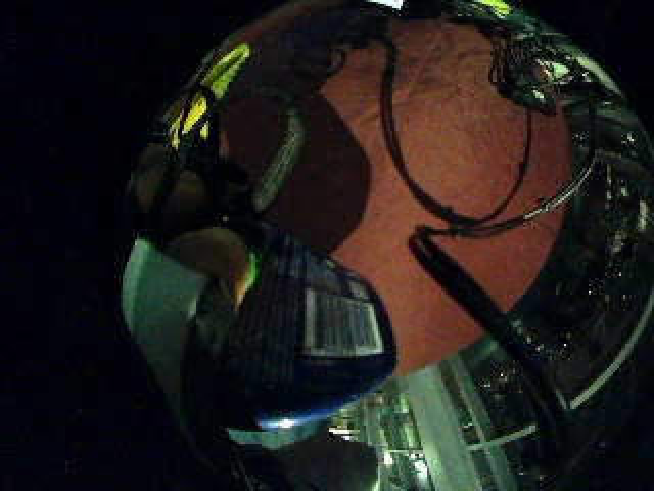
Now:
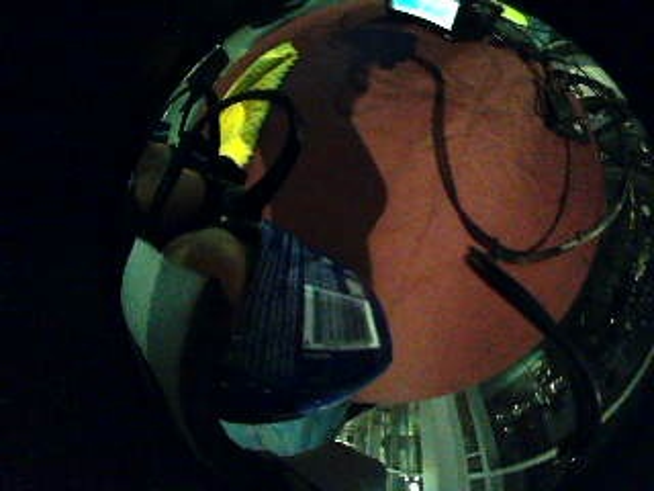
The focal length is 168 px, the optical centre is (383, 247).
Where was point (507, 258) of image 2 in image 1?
[463, 226]
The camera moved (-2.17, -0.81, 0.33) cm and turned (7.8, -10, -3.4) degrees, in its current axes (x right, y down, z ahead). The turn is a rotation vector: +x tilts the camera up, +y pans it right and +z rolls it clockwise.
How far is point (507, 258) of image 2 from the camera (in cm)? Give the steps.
In image 1: (463, 226)
Lens distortion: too large to triangulate
Depth: about 16.9 cm
